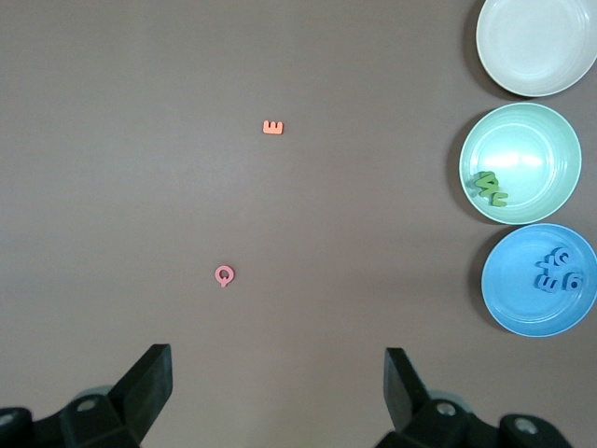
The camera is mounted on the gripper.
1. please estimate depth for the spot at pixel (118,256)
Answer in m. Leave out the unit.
0.65
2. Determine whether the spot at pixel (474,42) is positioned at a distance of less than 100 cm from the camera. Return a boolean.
true
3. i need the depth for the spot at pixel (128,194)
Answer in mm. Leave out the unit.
637
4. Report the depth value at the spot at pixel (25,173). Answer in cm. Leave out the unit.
64
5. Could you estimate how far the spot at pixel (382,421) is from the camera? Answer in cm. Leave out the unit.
67
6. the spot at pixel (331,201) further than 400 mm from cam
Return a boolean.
true
